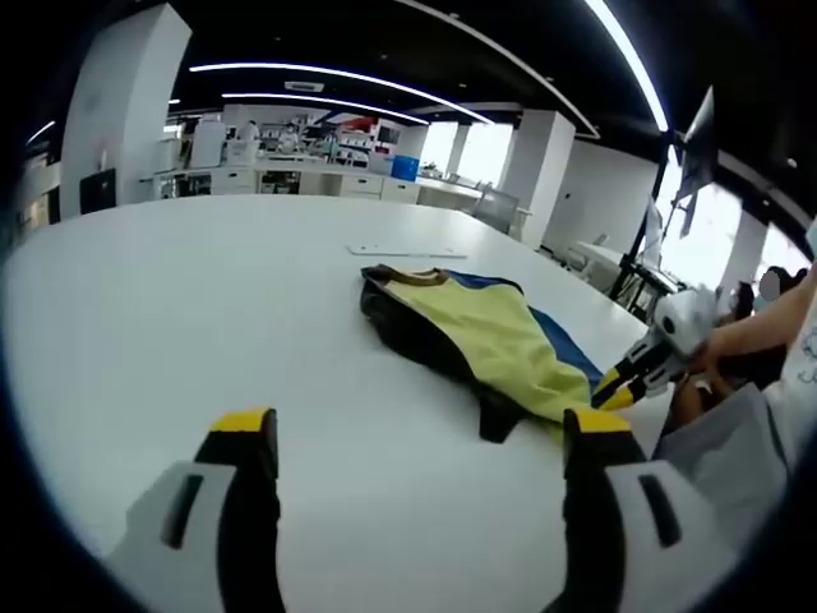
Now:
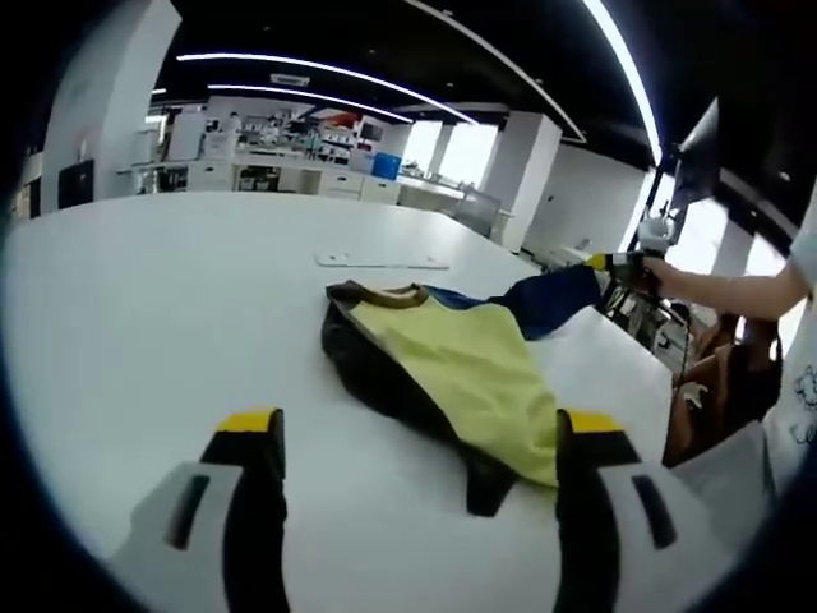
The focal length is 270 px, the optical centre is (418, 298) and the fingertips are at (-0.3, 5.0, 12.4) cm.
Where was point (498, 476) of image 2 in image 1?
[506, 408]
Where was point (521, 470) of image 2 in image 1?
[526, 405]
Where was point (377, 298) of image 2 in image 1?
[404, 278]
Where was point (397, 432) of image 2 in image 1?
[423, 374]
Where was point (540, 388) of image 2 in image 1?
[541, 343]
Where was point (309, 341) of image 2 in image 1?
[348, 312]
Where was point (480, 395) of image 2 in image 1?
[492, 347]
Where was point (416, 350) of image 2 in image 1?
[440, 317]
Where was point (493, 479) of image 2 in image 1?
[502, 410]
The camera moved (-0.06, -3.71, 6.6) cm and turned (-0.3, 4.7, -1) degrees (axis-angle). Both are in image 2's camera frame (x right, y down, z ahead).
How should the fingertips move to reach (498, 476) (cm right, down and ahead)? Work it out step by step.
Match in image 1: (506, 408)
Lens distortion: too large to triangulate
Depth by eye ≈ 18.0 cm
Right of the camera ≈ 6.6 cm
Down from the camera ≈ 14.7 cm
From the fingertips = (right, down, depth) − fingertips = (6.6, 14.7, 18.0) − (-0.3, 5.0, 12.4) = (6.9, 9.7, 5.6) cm
Between the fingers? no
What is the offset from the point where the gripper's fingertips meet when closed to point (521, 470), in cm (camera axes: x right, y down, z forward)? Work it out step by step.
Match in image 1: (526, 405)
Lens distortion: too large to triangulate
Depth by eye ≈ 17.7 cm
Right of the camera ≈ 8.5 cm
Down from the camera ≈ 14.2 cm
From the fingertips = (right, down, depth) − fingertips = (8.5, 14.2, 17.7) − (-0.3, 5.0, 12.4) = (8.8, 9.2, 5.3) cm
Between the fingers? no
